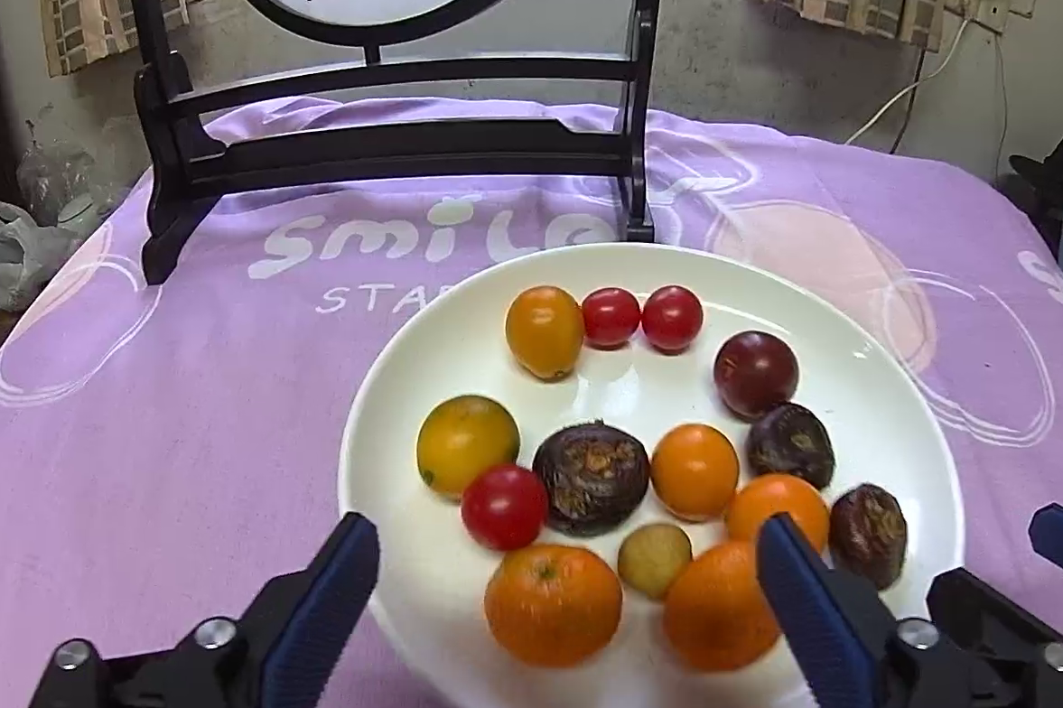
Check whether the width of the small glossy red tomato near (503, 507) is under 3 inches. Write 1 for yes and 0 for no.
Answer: 1
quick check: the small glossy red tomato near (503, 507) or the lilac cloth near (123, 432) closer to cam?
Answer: The small glossy red tomato.
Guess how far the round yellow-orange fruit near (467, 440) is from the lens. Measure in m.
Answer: 0.195 meters.
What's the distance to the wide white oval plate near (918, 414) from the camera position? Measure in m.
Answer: 0.225 meters.
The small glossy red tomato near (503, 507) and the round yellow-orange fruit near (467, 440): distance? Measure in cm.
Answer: 3.0 centimeters.
